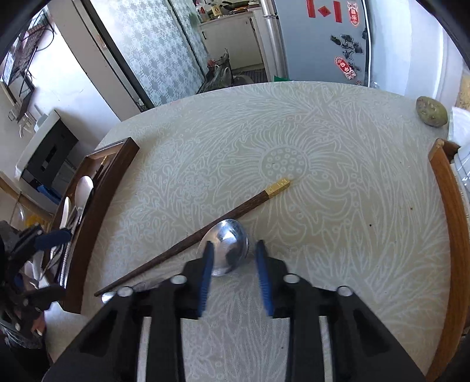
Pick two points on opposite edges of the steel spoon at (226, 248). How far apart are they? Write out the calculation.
True size ≈ 3.4 cm
Edges: (213, 226), (237, 267)
Size in the image = √((237 − 213)² + (267 − 226)²) = 48 px
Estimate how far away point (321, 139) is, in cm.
16.9
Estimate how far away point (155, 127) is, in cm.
29.2
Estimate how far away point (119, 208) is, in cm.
20.5
